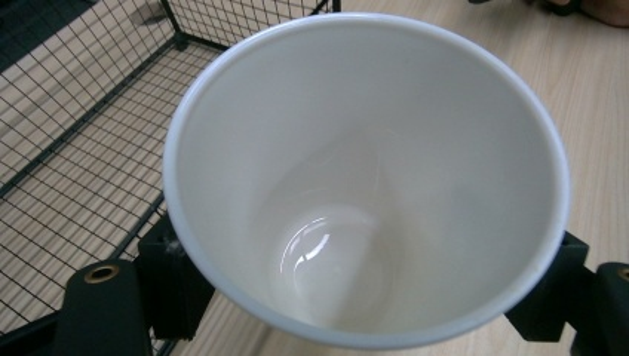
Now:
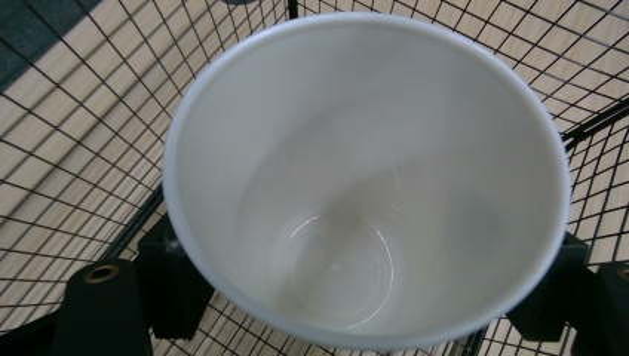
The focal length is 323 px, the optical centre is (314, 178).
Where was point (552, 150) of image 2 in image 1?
on the gripper
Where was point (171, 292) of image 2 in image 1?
on the gripper
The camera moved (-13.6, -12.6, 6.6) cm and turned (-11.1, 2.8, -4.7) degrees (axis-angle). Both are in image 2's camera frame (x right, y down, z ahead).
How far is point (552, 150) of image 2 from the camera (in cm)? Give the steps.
Same point in image 1: it moves with the camera, so can't triangulate
Depth by eye ≈ 5.2 cm
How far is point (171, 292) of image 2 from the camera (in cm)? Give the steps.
Same point in image 1: it moves with the camera, so can't triangulate
Depth by eye ≈ 6.8 cm
